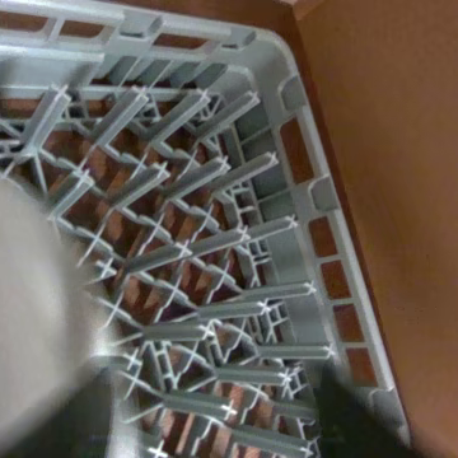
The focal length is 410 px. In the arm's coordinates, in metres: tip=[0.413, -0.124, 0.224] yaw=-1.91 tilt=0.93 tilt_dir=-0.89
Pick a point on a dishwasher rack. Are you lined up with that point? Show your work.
Dishwasher rack: at (185, 26)
Where the gripper would land if lowered straight down: (10, 367)
Offset right in the picture ≈ 0.073 m
Offset up in the picture ≈ 0.254 m
Picture right, in the arm's axes = (cos(yaw), sin(yaw)) = (cos(-1.91), sin(-1.91)) = (-0.333, -0.943)
Picture up, in the arm's axes = (-sin(yaw), cos(yaw)) = (0.943, -0.333)
Move = offset right × picture right + offset up × picture up = 0.073 × (-0.333, -0.943) + 0.254 × (0.943, -0.333) = (0.215, -0.153) m
New position = tip + move = (0.413, -0.124) + (0.215, -0.153) = (0.628, -0.277) m
Length of the move = √(0.215² + (-0.153)²) = 0.264 m
Lined up (within 0.02 m)? 0.264 ≥ 0.02, so no
